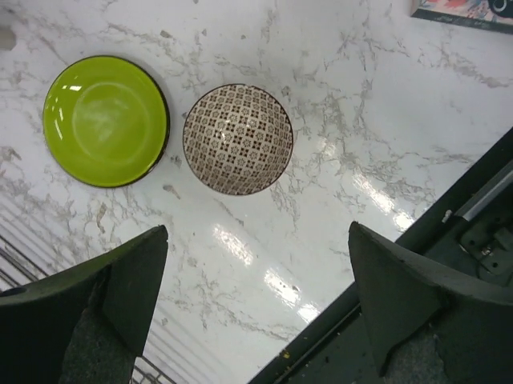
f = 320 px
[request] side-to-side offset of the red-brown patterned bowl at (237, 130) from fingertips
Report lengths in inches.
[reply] left 0.8
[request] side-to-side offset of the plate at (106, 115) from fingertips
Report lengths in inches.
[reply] left 7.4
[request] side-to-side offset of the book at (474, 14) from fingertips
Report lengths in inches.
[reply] right 9.3
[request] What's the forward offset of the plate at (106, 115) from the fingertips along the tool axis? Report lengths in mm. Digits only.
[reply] 238
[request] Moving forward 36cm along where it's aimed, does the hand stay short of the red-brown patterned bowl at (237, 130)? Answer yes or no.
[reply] no
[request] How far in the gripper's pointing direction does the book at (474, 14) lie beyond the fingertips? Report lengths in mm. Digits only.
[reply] 288
